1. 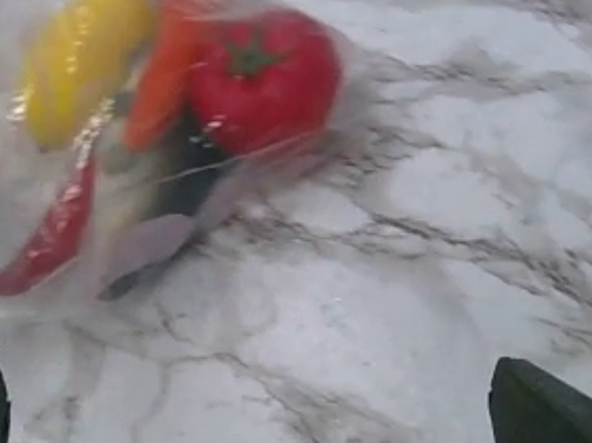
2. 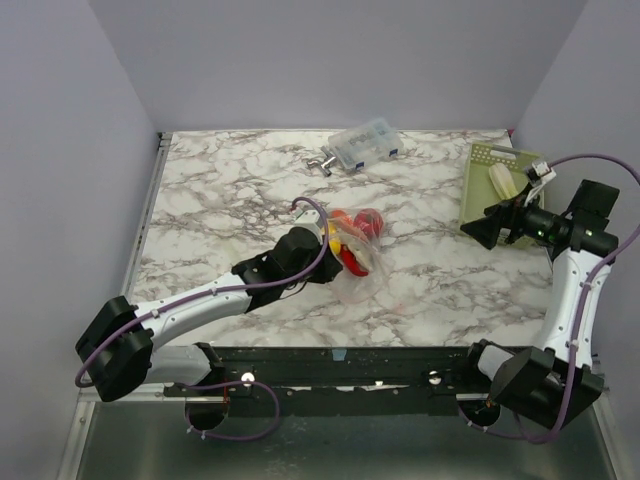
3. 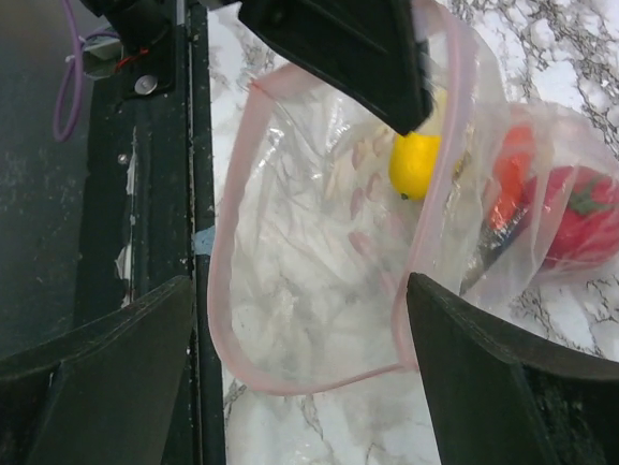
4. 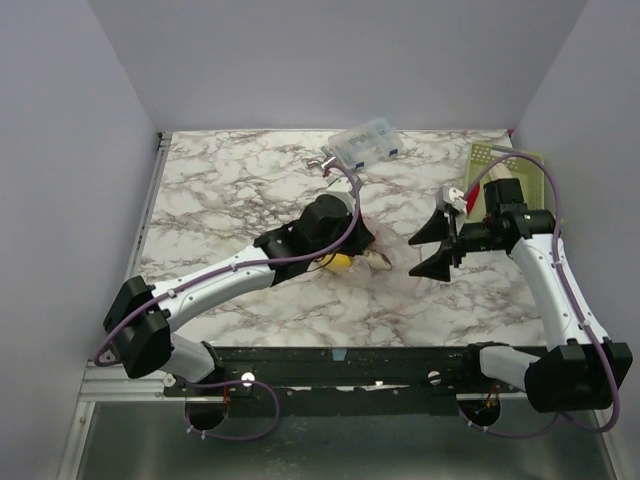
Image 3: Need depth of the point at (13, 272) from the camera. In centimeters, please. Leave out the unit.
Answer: 45.7
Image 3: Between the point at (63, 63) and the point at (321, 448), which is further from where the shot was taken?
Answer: point at (63, 63)
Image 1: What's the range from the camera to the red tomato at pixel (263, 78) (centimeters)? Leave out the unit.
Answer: 41.1
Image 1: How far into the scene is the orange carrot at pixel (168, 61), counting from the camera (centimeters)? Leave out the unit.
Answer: 41.5
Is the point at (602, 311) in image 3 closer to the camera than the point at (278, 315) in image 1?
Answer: Yep
